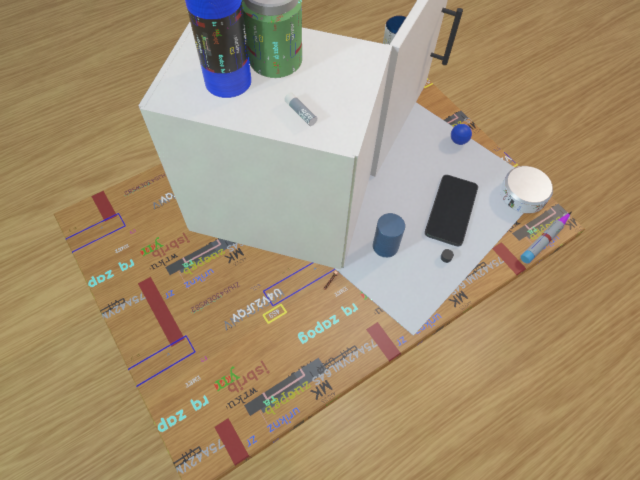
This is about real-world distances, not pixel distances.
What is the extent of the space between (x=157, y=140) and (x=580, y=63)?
2.15 metres

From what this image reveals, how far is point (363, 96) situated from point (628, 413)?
139.7 cm

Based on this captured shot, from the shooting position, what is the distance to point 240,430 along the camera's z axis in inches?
29.07

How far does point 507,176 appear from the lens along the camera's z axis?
36.40 inches

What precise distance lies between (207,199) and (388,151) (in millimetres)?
374

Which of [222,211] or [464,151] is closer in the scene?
[222,211]

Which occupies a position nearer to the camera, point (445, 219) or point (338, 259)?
point (338, 259)

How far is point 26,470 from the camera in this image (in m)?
1.42

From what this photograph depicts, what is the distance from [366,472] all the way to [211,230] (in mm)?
917

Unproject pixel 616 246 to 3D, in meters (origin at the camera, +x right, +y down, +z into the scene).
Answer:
(1.032, 0.023, 1.796)

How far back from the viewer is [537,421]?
150.3cm

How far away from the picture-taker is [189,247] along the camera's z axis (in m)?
0.88

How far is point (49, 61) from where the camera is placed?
2193 mm

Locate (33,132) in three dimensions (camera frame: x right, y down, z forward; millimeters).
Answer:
(-1110, -417, 2001)

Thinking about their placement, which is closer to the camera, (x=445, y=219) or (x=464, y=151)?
(x=445, y=219)

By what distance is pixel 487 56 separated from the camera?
2.25 m

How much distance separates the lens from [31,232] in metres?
1.78
